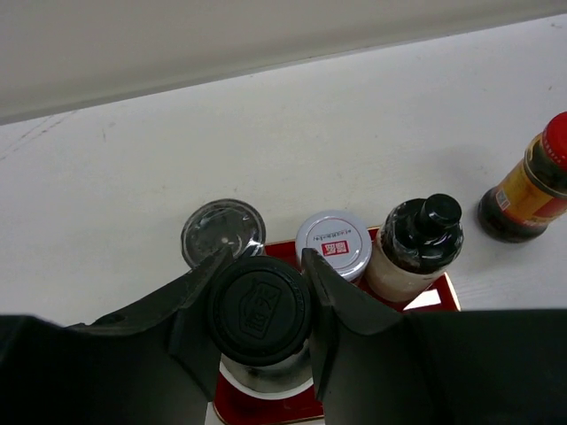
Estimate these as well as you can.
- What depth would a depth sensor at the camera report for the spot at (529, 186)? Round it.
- about 30 cm
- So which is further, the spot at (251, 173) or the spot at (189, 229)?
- the spot at (251, 173)
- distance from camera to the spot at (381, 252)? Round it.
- about 29 cm
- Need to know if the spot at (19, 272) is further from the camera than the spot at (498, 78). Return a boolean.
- false
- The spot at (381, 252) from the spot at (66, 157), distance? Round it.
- about 44 cm
